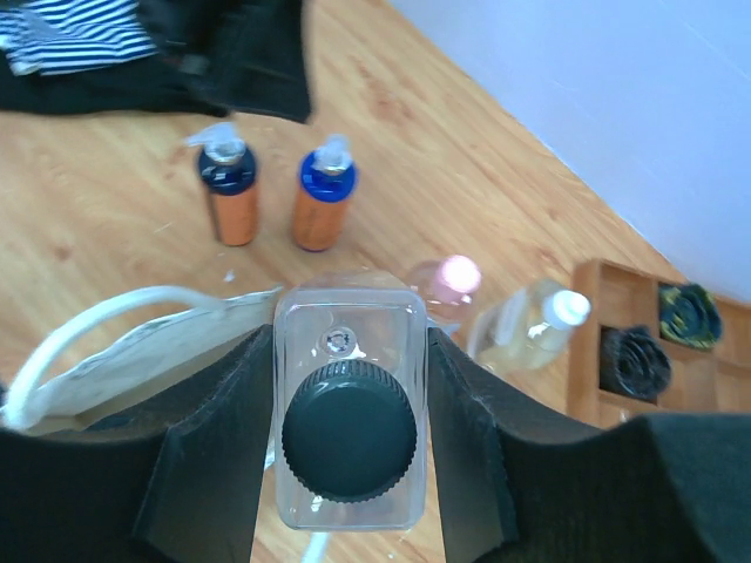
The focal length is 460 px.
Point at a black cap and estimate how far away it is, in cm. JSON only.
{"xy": [350, 427], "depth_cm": 11.4}
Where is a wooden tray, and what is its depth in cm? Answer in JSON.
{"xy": [710, 381], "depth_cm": 56.6}
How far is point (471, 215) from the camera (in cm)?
61.7
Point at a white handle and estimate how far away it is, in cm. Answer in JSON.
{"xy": [17, 415], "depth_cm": 23.7}
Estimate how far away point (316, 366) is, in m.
0.14
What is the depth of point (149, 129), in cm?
55.0
